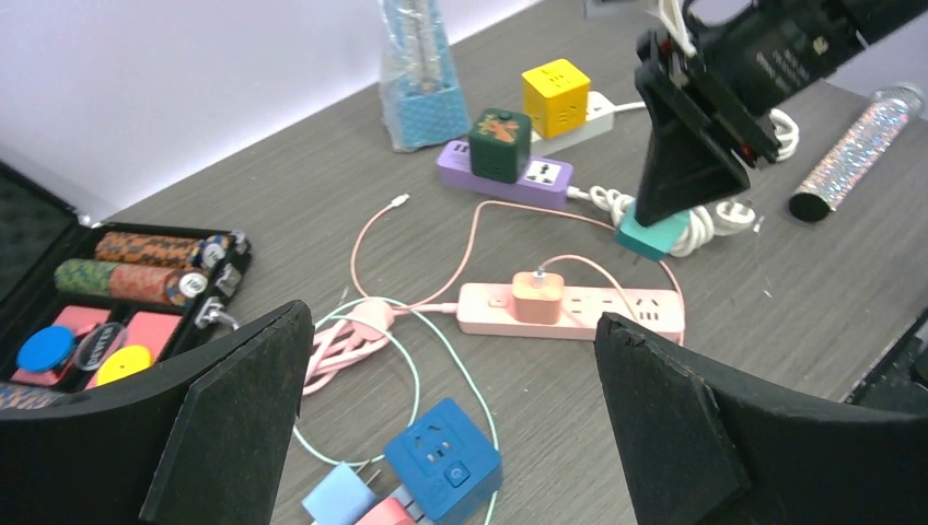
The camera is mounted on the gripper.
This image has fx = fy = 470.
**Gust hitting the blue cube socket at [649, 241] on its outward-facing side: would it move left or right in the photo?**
left

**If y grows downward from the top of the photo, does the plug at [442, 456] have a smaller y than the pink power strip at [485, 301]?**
no

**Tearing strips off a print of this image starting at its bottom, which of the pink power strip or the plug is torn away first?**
the plug

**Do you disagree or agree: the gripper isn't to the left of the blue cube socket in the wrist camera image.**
disagree

